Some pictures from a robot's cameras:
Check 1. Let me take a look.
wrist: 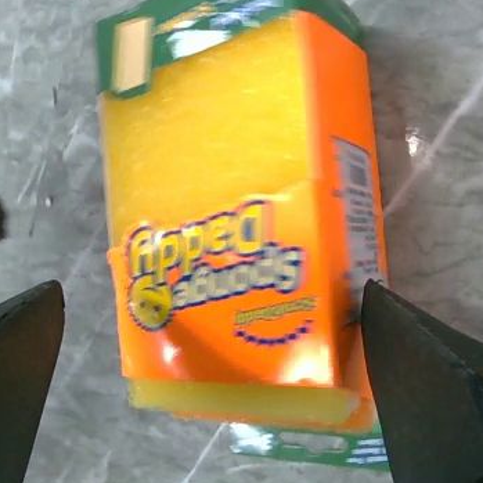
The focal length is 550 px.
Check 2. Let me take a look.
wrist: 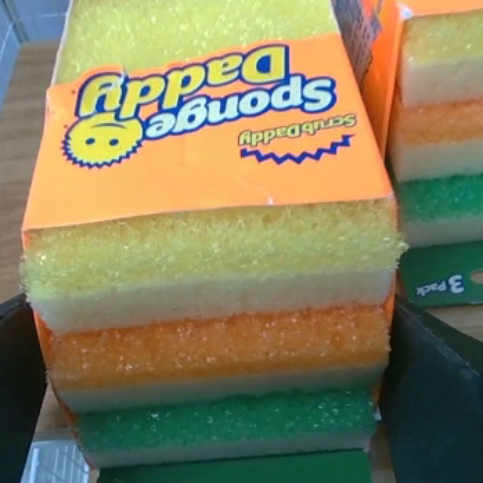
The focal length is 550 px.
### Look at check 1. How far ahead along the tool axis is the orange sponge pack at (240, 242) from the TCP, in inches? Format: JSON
{"answer_in": 0.4}

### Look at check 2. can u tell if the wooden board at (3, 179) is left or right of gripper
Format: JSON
{"answer": "left"}

